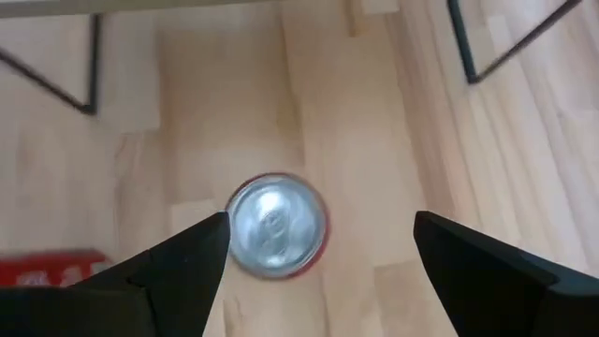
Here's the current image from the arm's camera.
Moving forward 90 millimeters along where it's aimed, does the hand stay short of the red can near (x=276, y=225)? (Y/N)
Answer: Y
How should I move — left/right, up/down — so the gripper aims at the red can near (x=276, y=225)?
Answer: 29 millimeters left, then 93 millimeters down
